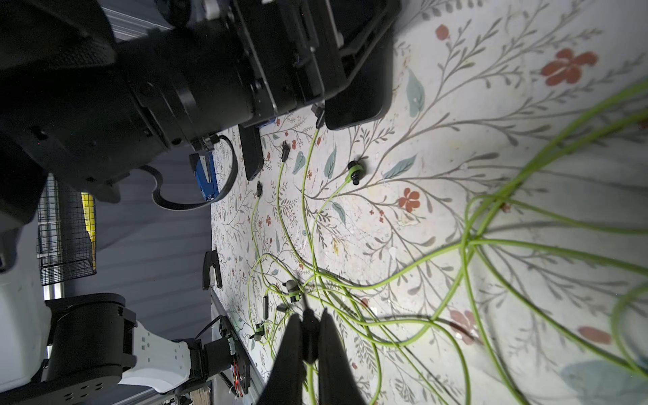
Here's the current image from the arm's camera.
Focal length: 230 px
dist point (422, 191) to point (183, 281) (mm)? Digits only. 806
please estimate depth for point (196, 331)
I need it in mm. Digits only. 761
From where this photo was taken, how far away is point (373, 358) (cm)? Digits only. 18.8
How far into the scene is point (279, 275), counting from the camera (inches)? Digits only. 13.0
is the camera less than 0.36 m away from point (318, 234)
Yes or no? yes
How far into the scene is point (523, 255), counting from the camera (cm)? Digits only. 10.7
